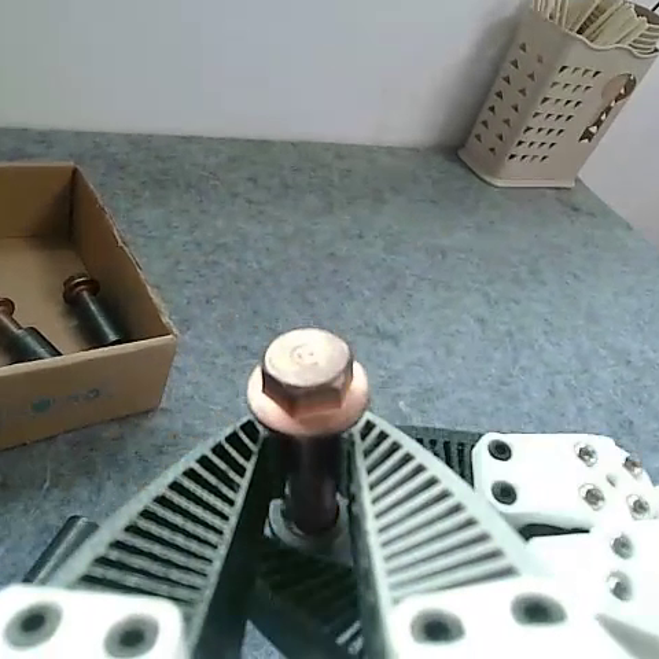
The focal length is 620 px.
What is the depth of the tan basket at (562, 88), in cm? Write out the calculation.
Real size ≈ 15.7 cm
Edge pixels: (519, 186), (587, 43)
Size in the image = sqrt((587 - 519)^2 + (186 - 43)^2) = 158 px
Distance from the camera = focal length * real size / size in the image = 620 * 15.7 / 158 = 61.6 cm
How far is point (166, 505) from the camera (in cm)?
10.1
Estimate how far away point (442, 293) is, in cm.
49.4
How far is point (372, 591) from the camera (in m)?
0.084
